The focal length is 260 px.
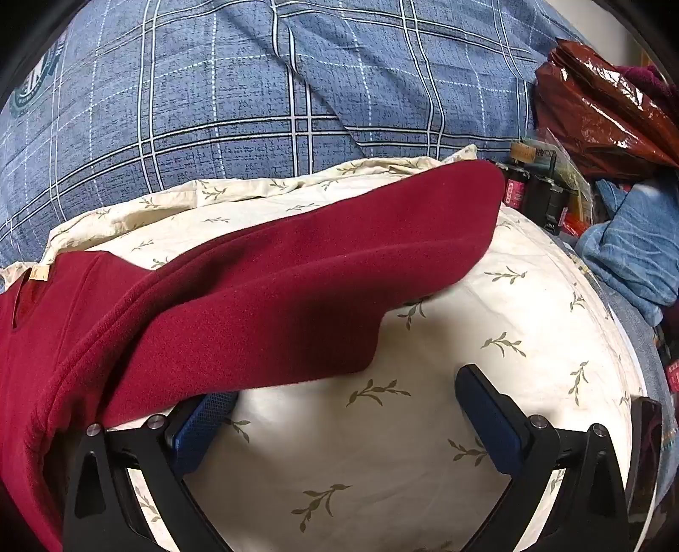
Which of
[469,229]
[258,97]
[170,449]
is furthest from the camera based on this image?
[258,97]

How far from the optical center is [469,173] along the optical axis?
0.188m

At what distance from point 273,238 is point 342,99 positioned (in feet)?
0.504

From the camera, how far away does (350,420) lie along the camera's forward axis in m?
0.089

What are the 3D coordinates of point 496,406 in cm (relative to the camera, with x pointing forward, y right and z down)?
(7.1, 5.1, 3.9)

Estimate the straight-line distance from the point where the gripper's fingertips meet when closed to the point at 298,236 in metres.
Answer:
0.070

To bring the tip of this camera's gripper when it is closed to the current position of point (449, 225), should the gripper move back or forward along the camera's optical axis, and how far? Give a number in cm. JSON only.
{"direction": "forward", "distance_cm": 2.3}

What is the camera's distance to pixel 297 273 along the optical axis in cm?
9.6

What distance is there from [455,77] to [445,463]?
1.083 feet

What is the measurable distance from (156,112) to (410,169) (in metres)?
0.255

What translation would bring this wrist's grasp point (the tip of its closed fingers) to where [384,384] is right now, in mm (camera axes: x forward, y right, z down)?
(-30, 15, 1)

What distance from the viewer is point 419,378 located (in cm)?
10.0

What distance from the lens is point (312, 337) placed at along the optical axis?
9.3 cm

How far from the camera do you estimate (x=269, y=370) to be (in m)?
0.088

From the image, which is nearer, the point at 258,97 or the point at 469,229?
the point at 469,229

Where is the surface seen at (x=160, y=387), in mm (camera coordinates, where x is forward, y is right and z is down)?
(73, -66, 35)

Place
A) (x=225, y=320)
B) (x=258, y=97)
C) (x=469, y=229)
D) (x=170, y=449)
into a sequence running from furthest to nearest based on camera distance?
1. (x=258, y=97)
2. (x=469, y=229)
3. (x=225, y=320)
4. (x=170, y=449)

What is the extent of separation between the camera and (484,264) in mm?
145

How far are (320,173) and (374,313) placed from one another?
0.170m

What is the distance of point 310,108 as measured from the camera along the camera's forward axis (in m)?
0.186

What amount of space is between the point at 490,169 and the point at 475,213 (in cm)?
8.0

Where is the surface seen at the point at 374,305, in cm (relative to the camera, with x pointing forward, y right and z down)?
(10.2, 1.2, 0.6)

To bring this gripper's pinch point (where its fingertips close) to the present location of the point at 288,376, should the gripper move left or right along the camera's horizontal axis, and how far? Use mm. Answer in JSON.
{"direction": "left", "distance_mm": 22}

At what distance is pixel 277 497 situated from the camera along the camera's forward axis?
0.221 feet

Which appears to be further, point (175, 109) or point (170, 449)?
point (175, 109)

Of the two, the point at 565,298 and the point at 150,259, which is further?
the point at 150,259

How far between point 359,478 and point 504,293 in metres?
0.118
